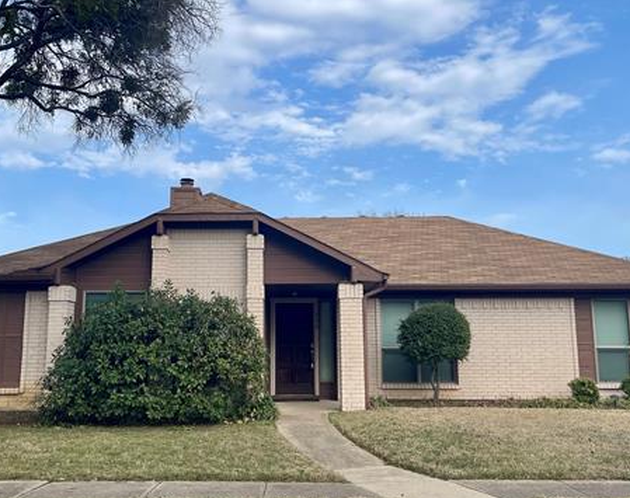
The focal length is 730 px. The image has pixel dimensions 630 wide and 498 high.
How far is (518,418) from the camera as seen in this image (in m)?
13.3

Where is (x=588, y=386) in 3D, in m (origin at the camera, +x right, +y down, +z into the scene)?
(6.12, 3.07, 16.32)

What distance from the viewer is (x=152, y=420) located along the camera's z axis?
12749 mm

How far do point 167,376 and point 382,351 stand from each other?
19.1ft

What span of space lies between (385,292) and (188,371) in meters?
5.80

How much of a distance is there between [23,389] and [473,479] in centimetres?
1087

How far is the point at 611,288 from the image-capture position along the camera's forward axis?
1669 cm

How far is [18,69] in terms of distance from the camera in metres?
13.4

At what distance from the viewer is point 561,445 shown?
1038 centimetres

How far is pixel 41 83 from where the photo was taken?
13802 mm

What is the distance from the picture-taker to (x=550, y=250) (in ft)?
62.4

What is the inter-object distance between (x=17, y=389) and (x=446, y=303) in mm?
9580

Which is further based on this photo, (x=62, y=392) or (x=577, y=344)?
(x=577, y=344)

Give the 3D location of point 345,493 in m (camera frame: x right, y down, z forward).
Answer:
(0.32, 2.54, 7.66)

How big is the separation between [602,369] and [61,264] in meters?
12.3

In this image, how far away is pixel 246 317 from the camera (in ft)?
45.8

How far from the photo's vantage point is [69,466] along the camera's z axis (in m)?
8.91

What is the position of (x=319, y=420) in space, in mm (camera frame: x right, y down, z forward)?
(79, 3124, 13378)

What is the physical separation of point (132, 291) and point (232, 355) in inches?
140

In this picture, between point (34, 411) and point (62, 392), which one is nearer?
point (62, 392)
